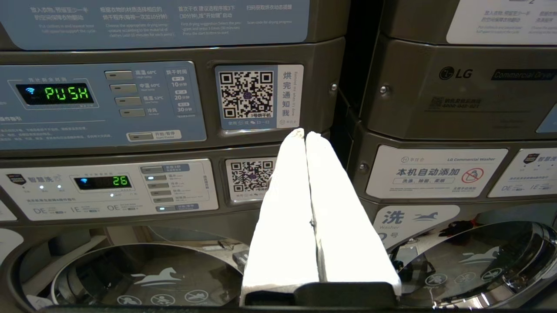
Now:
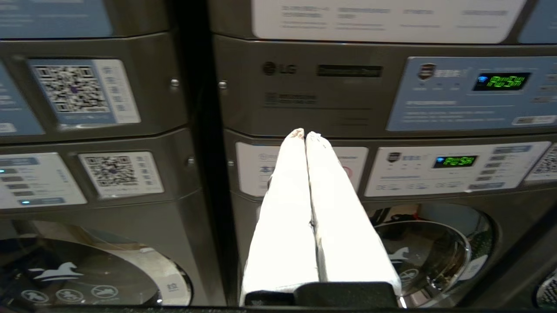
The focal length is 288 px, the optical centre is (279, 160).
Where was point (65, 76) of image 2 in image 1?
[245, 82]
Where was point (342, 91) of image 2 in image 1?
[508, 94]
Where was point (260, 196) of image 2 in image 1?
[387, 199]
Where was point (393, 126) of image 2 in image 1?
[543, 128]
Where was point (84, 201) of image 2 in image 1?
[216, 206]
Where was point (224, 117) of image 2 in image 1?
[373, 120]
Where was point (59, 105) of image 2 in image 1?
[228, 111]
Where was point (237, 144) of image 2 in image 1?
[380, 147]
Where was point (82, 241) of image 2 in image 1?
[194, 246]
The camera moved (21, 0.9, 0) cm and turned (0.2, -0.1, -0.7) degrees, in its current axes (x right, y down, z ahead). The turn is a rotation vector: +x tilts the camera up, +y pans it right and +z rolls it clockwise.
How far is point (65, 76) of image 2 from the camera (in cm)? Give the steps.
Match in image 1: (245, 82)
Lens distortion: small
With the camera's turn undone = (245, 82) rotated by (-0.2, 0.1, 0.7) degrees = (246, 83)
Shift in x = 246 - 65 = 181 px
Pixels from centre = 246 - 279 = -33 px
Depth = (focal length × move right - pixels from centre × move ahead) / shift = (288 × 21 - (-33) × 0) / 181 = (6048 - 0) / 181 = 6048 / 181 = 33.4 cm
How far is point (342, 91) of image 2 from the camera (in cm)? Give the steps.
Match in image 1: (508, 94)
Lens distortion: small
With the camera's turn undone = (508, 94) rotated by (-0.2, 0.1, 0.7) degrees = (509, 98)
Shift in x = 509 - 342 = 167 px
Pixels from centre = 509 - 279 = 230 px
Depth = (focal length × move right - pixels from centre × move ahead) / shift = (288 × 21 - 230 × 0) / 167 = (6048 - 0) / 167 = 6048 / 167 = 36.2 cm
